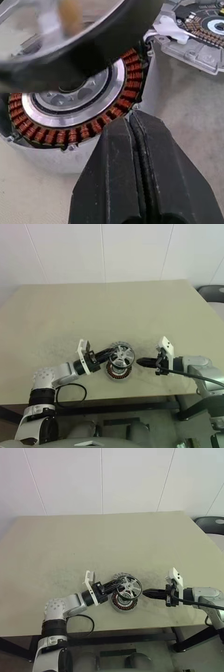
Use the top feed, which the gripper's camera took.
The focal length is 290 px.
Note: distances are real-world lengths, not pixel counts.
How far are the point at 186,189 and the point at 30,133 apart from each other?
0.296 feet

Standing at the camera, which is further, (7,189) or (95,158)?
(7,189)

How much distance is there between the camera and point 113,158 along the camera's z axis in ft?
0.23

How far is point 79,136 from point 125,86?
3.2 centimetres

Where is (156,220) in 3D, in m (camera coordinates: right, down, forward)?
(0.009, 0.022, 0.059)

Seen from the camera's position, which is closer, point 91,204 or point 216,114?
point 91,204

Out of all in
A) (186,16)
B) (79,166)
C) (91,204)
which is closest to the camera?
(91,204)

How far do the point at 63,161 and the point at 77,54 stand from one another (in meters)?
0.06

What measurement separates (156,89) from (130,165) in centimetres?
8.7

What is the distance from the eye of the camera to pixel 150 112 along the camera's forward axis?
0.472 ft

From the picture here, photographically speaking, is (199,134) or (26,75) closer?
(26,75)

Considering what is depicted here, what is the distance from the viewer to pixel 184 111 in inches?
5.89

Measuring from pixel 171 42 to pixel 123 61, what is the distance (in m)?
0.03

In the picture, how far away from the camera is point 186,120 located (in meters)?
0.15

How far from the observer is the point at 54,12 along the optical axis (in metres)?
0.09

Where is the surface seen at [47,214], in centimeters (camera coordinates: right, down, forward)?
(-2.9, 4.7, 13.2)

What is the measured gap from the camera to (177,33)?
0.14 m

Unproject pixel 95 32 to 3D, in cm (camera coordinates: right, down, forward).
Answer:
(-0.4, -2.1, 7.5)

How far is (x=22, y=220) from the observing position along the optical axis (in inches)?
5.28

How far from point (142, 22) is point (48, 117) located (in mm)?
74

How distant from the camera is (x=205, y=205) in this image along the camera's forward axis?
0.06 metres

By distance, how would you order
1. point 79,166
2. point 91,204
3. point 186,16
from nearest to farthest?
point 91,204 < point 79,166 < point 186,16

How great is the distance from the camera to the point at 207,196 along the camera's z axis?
64 mm
